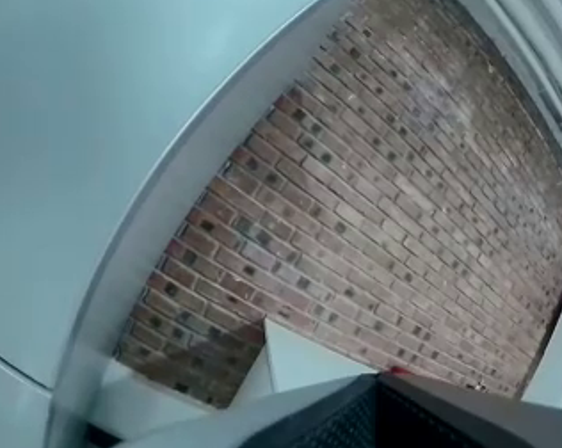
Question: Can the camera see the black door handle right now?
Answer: no

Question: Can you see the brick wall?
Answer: yes

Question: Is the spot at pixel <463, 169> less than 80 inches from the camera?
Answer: yes

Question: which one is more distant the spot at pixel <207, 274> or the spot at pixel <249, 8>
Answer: spot at pixel <207, 274>

